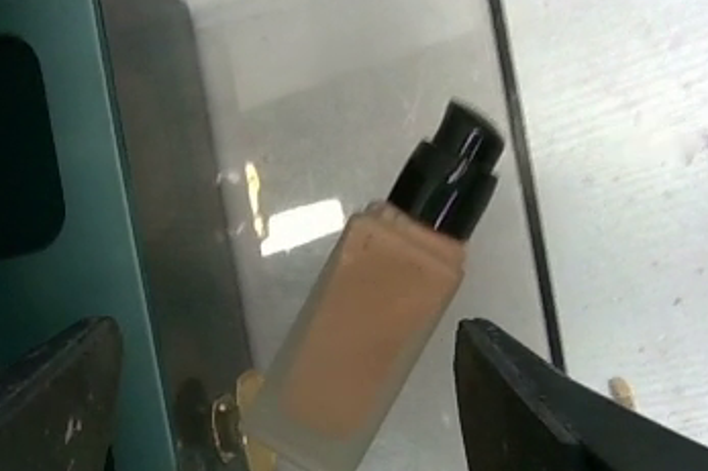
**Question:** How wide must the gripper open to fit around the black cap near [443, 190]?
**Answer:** 21 mm

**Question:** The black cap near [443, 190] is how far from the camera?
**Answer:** 192 mm

